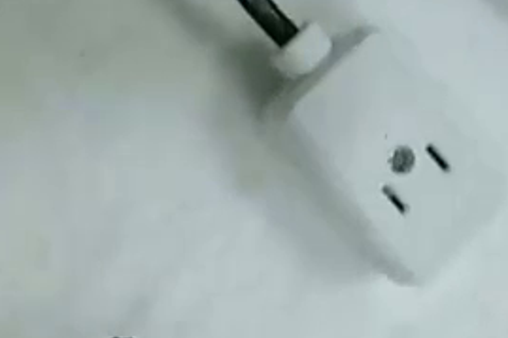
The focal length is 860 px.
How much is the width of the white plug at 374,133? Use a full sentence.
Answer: The real-world width of the white plug at 374,133 is close to 3.1 cm.
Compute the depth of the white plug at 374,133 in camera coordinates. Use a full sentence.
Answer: Seen from the camera, the white plug at 374,133 lies at a depth of 17.0 cm.
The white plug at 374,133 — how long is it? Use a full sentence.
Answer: The maximum extent of the white plug at 374,133 is roughly 5.4 cm.
